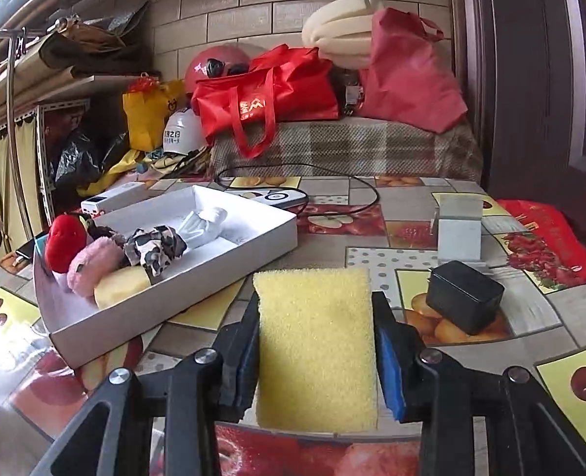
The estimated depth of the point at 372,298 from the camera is 0.107 m.
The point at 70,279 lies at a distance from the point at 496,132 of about 0.864 m.
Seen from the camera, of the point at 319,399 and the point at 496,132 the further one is the point at 496,132.
